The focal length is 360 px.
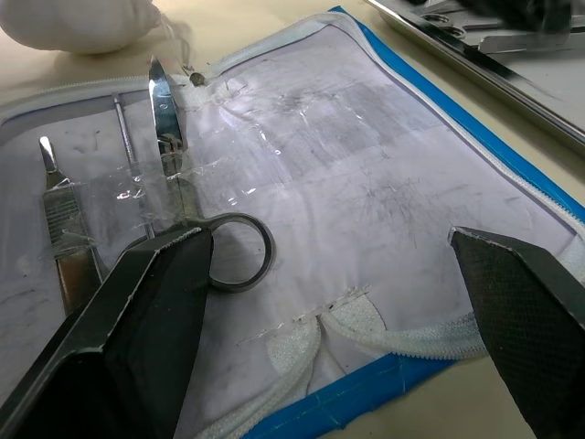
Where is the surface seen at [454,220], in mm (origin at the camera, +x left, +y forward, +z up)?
(-49, 110, -1)

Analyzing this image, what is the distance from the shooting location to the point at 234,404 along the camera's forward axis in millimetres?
78

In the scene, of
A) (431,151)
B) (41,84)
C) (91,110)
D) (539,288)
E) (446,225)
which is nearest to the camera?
(539,288)

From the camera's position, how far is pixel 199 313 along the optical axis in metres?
0.09

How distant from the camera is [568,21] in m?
0.23

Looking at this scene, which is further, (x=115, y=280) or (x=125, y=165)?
(x=125, y=165)

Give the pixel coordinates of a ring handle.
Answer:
(239, 252)

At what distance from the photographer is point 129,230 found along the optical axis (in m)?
0.11

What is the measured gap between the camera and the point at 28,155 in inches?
5.35

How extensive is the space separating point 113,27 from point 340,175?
0.15 metres

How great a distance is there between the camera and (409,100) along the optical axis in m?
0.15

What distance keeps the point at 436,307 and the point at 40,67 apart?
22.5cm

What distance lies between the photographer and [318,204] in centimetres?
11.6

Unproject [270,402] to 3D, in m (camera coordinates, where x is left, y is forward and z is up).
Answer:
(0.005, 0.078, -0.041)

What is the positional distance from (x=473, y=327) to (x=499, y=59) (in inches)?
6.65

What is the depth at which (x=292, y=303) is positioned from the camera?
94 millimetres

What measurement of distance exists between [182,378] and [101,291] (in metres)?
0.03

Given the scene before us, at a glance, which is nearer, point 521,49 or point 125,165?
point 125,165
